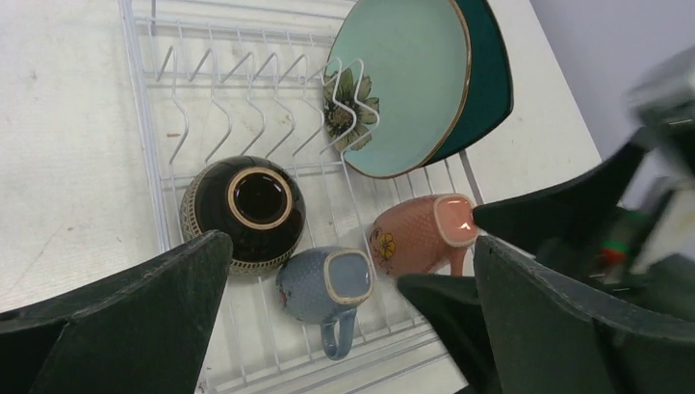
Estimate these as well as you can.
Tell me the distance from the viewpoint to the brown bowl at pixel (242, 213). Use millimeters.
338
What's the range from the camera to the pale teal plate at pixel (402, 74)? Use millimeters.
415
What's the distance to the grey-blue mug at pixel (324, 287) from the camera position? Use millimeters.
321
